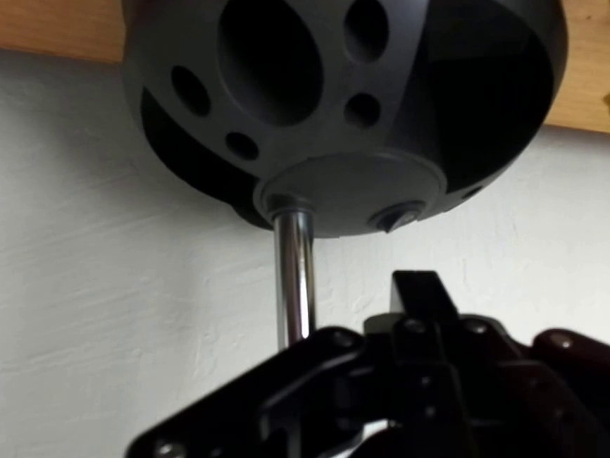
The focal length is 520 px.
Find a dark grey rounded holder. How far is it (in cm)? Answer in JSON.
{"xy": [350, 184], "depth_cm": 17.2}
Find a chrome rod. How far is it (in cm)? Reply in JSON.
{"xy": [294, 275], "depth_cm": 17.4}
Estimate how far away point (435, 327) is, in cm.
12.9
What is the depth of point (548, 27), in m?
0.16
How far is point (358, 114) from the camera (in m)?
0.15
